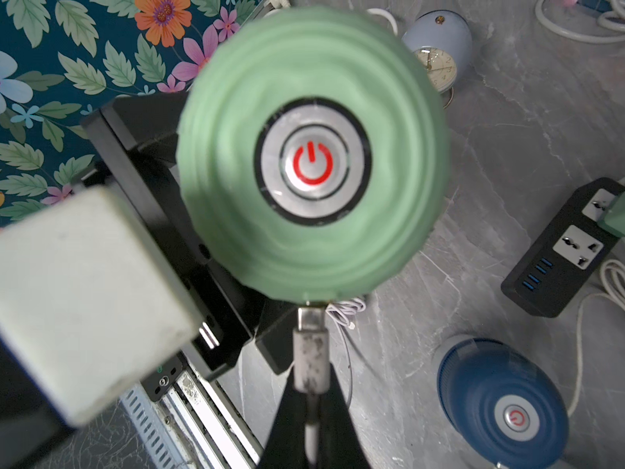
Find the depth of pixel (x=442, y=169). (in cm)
7.3 cm
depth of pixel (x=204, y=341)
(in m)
0.119 m
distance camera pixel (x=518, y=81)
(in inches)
14.4 in
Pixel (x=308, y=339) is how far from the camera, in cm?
7.5 cm
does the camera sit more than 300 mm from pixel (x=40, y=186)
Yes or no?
Yes
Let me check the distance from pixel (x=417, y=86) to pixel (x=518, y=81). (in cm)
42.6 cm
